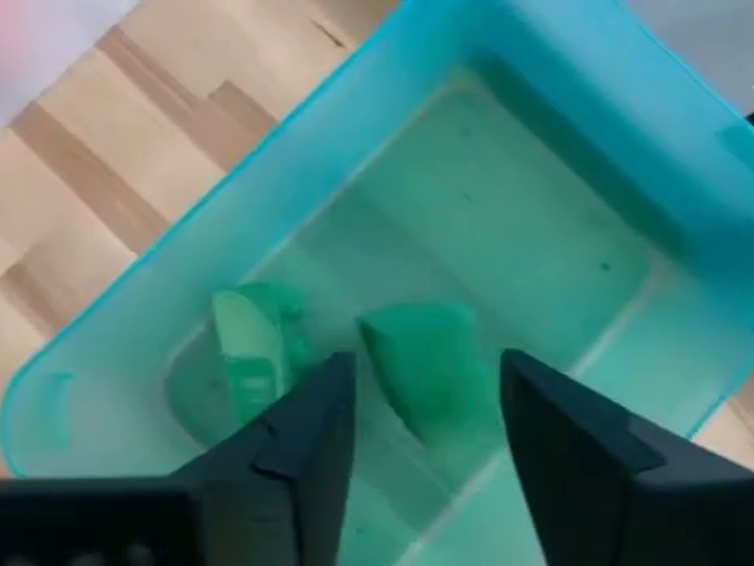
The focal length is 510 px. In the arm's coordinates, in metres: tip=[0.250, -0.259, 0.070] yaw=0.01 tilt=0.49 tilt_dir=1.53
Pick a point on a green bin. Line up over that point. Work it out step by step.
Green bin: pixel (723, 173)
Going straight down, the gripper lands at: (409, 362)
Error right in the image: about 0.088 m
Error up in the image: about 0.055 m
Image right, in the arm's axes = (cos(yaw), sin(yaw)) = (cos(0.01), sin(0.01)) = (1.000, 0.010)
Image up, in the arm's axes = (-sin(yaw), cos(yaw)) = (-0.010, 1.000)
Move = error right * image right + error up * image up = 0.088 * (1.000, 0.010) + 0.055 * (-0.010, 1.000) = (0.087, 0.056) m
New position = tip + move = (0.250, -0.259) + (0.087, 0.056) = (0.337, -0.203) m
Distance to move = sqrt(0.087^2 + 0.056^2) = 0.103 m
Lined up before moving (within 0.02 m)? 0.103 >= 0.02, so no
